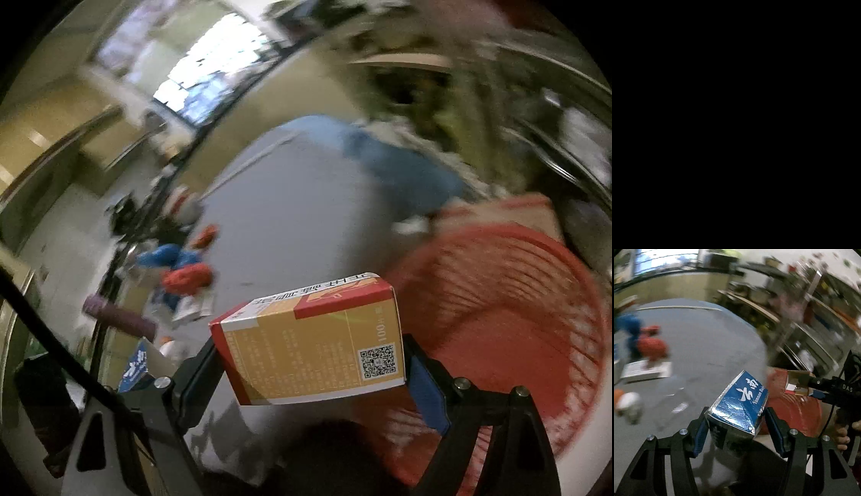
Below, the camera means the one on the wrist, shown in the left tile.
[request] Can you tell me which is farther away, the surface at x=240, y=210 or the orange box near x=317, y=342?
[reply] The surface at x=240, y=210 is the more distant one.
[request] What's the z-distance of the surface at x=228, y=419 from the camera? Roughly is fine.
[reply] Approximately 8 inches.
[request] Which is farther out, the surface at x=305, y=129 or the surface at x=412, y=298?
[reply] The surface at x=305, y=129 is deeper.
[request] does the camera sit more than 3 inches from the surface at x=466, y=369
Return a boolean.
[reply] True
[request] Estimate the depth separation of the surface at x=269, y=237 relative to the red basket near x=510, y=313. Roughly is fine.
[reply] My estimate is 5 inches.
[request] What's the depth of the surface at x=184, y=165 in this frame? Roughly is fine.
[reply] The surface at x=184, y=165 sits about 58 inches away.
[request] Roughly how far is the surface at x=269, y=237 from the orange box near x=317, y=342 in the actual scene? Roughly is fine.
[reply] It's about 9 inches.
